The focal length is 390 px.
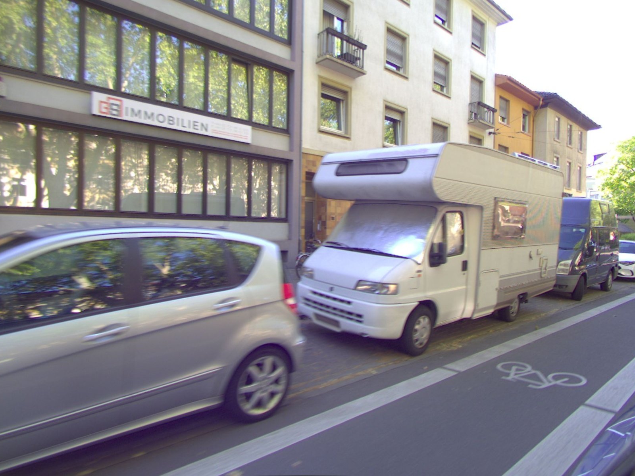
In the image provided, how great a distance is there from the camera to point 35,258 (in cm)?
234

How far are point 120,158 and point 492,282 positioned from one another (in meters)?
8.79

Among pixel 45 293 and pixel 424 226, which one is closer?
pixel 45 293

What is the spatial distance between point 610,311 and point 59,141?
12536 mm

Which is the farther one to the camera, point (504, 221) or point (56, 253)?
point (504, 221)

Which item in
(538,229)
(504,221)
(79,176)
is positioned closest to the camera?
(504,221)

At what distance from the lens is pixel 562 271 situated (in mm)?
9962

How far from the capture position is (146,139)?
387 inches

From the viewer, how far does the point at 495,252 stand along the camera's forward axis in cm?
635

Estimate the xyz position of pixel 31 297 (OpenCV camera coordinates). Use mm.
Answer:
(-2579, 516, 3459)

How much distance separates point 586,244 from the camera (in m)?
10.3

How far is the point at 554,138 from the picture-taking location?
1048 inches

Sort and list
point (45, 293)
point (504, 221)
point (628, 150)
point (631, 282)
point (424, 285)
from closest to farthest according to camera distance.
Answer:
point (45, 293) → point (424, 285) → point (504, 221) → point (631, 282) → point (628, 150)

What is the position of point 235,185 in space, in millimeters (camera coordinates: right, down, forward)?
(-2492, -1562, 11930)

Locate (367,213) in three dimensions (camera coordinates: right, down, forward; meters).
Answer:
(0.80, -0.39, 6.41)

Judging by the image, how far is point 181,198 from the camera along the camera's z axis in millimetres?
10489

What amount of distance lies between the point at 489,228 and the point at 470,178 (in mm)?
1009

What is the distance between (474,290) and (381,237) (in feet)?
5.49

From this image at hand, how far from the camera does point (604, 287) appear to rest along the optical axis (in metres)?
12.3

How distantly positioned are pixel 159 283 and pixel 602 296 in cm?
1148

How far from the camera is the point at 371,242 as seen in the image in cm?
571

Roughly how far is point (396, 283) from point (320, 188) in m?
2.18

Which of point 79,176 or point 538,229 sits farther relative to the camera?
point 79,176
